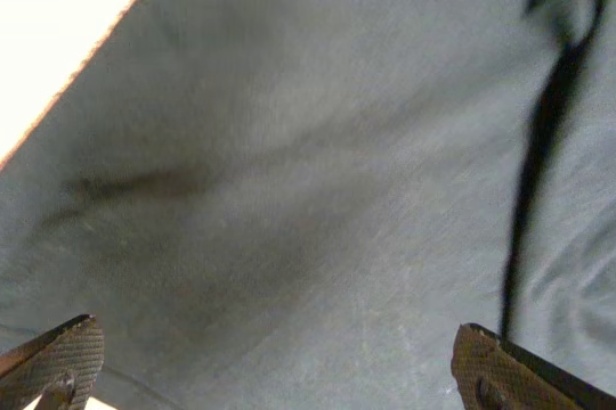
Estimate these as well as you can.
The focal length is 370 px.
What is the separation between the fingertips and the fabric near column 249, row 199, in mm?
97 millimetres.
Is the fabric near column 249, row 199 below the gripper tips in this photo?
No.
